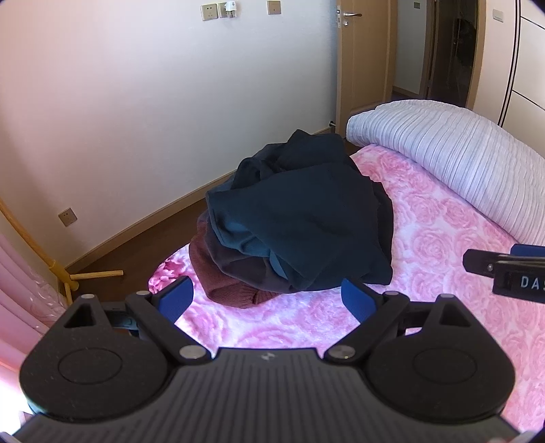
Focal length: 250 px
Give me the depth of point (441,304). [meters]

0.080 m.

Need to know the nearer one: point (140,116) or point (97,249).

Point (140,116).

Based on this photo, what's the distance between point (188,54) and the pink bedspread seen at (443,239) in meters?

1.199 m.

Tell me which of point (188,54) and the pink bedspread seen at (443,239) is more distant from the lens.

Point (188,54).

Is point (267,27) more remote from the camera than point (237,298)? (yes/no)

Yes.

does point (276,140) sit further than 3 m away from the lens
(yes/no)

No.

